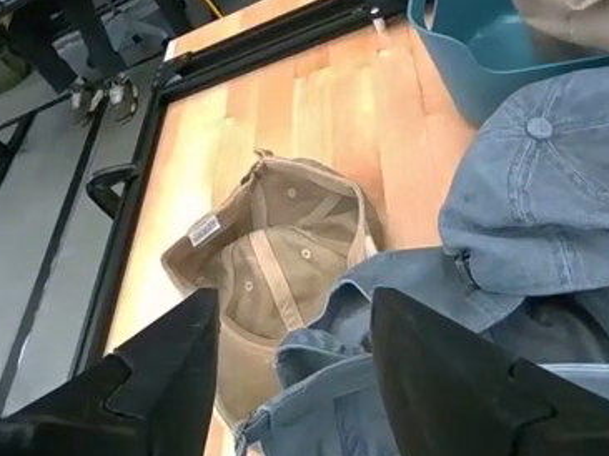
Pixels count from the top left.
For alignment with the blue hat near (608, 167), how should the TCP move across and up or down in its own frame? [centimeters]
20.9 right; 2.4 down
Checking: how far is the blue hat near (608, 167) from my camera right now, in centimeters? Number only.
32.3
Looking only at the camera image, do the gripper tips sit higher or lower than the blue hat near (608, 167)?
lower
